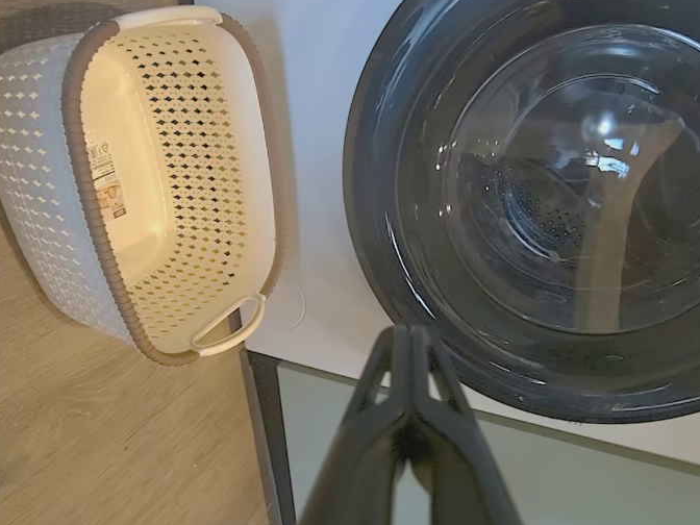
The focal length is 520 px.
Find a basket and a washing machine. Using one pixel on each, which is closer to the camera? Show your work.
Basket: pixel (117, 104), depth ≈ 55.1 cm
Washing machine: pixel (672, 133), depth ≈ 49.1 cm
Comparison: 49.1 < 55.1
Closer: washing machine
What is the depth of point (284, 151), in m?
0.61
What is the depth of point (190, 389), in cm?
76.5
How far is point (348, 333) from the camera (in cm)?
69.6
